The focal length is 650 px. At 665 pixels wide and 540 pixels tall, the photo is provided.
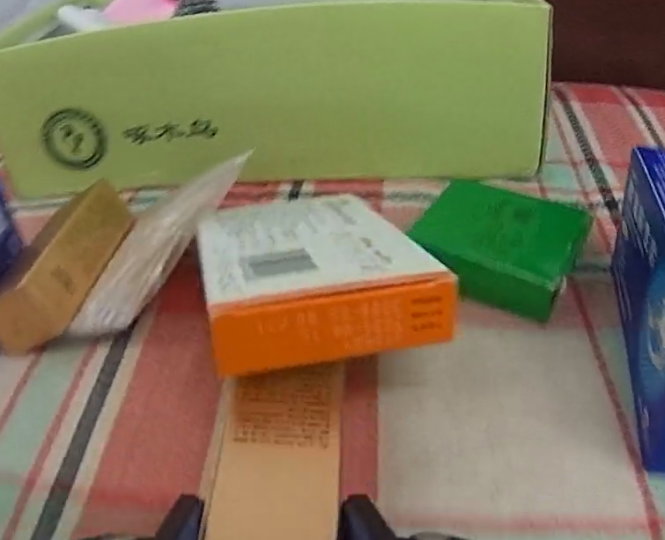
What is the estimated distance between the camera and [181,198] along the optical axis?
25.6 cm

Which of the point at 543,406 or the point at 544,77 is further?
the point at 544,77

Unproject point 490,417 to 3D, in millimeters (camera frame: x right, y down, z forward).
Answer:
(50, 45, 196)

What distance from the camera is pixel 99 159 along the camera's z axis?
318 mm

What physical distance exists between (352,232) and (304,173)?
13.8cm

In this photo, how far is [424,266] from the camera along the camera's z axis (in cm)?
16.0

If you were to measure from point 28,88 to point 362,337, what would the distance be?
0.237 m

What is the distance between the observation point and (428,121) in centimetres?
30.1

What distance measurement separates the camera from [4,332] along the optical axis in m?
0.221

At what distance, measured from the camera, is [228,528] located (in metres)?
0.122

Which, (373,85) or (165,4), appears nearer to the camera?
(373,85)

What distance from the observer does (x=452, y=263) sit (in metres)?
0.241

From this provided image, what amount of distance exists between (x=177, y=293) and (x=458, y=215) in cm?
11.5

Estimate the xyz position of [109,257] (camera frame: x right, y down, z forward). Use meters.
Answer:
(-0.090, -0.006, 0.256)

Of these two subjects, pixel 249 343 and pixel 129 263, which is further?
pixel 129 263

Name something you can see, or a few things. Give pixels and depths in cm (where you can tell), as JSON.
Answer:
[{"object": "orange-sided white box", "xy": [325, 291], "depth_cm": 15.1}, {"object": "green box", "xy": [502, 243], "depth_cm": 24.3}, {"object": "gold box", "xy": [56, 291], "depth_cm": 22.3}, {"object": "copper carton", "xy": [276, 477], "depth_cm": 13.5}, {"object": "clear packet", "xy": [162, 253]}]

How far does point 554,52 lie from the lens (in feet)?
1.465

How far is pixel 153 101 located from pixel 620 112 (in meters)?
0.282
